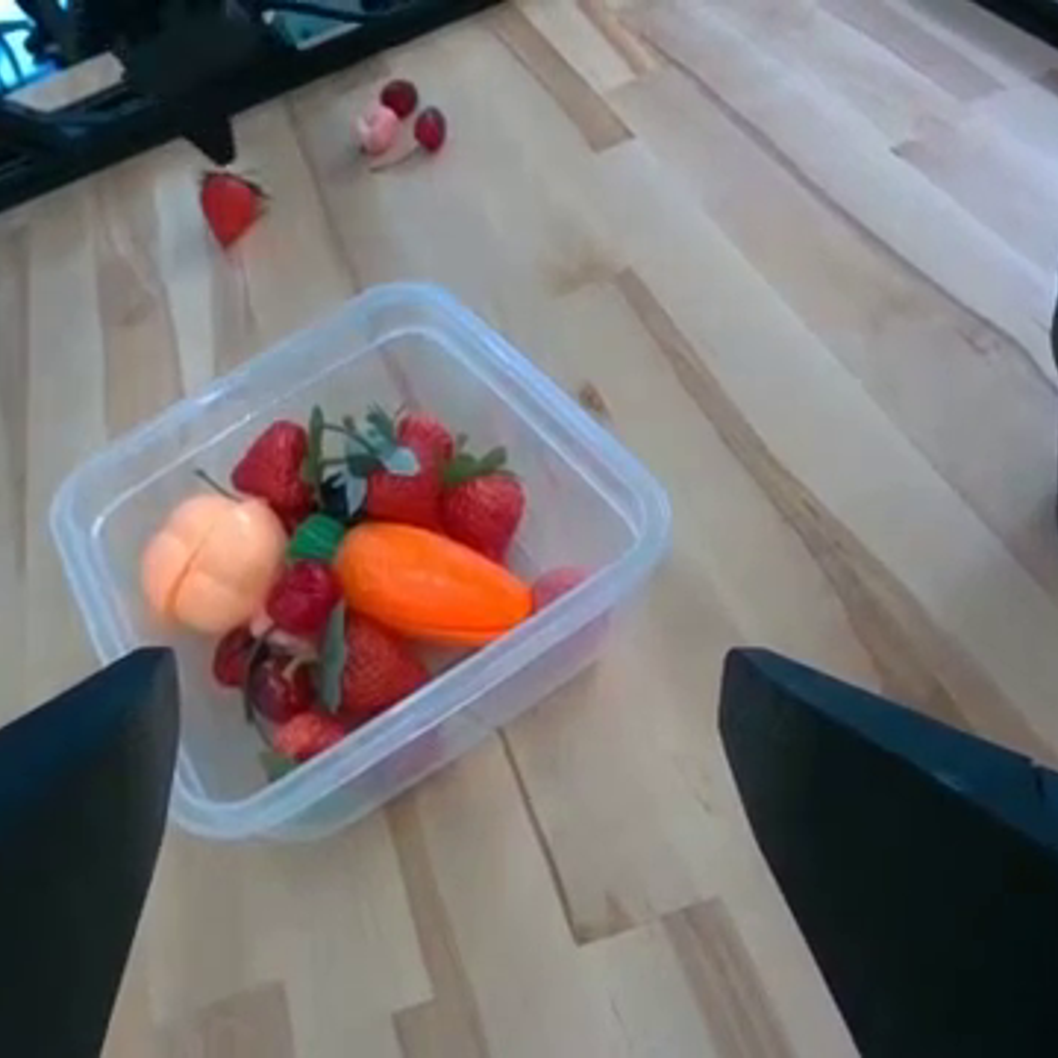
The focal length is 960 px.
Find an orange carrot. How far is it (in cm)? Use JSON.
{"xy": [430, 577], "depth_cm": 31.9}
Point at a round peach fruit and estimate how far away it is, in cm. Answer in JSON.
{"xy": [210, 553], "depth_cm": 34.1}
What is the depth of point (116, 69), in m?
0.721
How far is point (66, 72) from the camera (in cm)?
75.6
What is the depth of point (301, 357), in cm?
36.7
